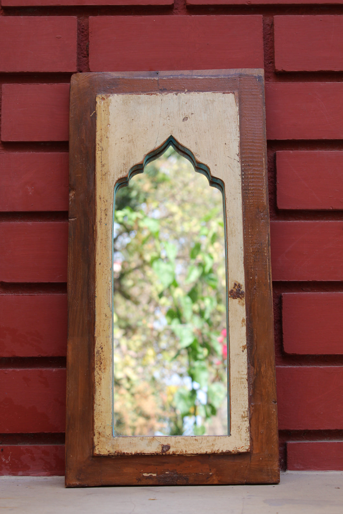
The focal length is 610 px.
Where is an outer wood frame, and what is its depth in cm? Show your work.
Location: (253, 297)
Edges: (167, 72), (173, 482)
Span in pixels = √((173 - 167)² + (482 - 72)²) = 410 px
Physical span ≈ 50.3 cm
Depth = focal length × physical span / span in pixels = 610 × 50.3 / 410 = 74.8 cm
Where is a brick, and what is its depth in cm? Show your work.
Location: (174, 42)
Edges: (89, 44), (262, 41)
Span in pixels = √((262 - 89)² + (44 - 41)²) = 173 px
Physical span ≈ 23.2 cm
Depth = focal length × physical span / span in pixels = 610 × 23.2 / 173 = 81.8 cm
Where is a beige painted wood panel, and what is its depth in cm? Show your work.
Location: (114, 164)
Edges: (165, 94), (171, 452)
Span in pixels = √((171 - 165)² + (452 - 94)²) = 358 px
Physical span ≈ 44.9 cm
Depth = focal length × physical span / span in pixels = 610 × 44.9 / 358 = 76.5 cm
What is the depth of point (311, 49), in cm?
82.3
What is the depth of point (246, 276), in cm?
75.0
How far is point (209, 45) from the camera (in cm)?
81.5
